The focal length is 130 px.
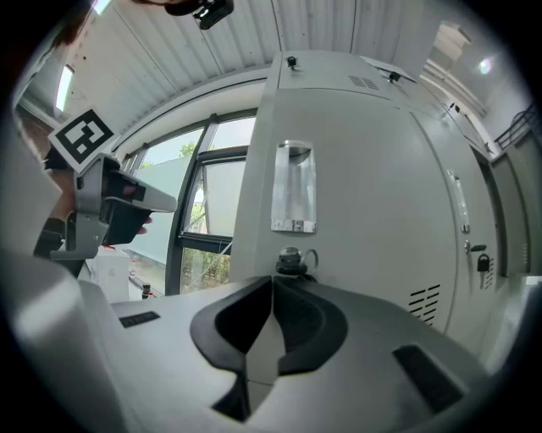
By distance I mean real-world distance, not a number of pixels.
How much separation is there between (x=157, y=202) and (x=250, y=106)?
65.88 inches

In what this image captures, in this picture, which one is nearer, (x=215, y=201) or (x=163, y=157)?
(x=215, y=201)

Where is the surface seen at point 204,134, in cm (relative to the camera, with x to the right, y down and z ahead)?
(-76.1, -89.8, 121.1)

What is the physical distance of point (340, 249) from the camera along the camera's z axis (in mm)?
122

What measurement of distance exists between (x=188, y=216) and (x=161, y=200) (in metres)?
1.110

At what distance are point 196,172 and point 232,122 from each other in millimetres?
825

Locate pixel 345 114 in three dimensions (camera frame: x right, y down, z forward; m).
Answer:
(0.111, -0.150, 0.150)

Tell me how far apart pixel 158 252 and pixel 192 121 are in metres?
1.712

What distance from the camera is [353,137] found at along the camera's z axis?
0.141 m

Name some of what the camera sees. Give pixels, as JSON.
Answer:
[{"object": "small round lock knob", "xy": [290, 260]}, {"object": "clear rectangular label holder", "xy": [294, 188]}]

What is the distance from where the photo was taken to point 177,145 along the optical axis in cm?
143.7

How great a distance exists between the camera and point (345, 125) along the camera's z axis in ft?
0.476

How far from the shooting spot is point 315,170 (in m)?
0.137

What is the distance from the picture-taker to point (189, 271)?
1.052 m

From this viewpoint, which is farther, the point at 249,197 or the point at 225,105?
the point at 225,105

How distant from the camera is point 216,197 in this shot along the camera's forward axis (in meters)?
1.208

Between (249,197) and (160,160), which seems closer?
(249,197)

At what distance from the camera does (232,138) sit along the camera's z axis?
4.272 feet
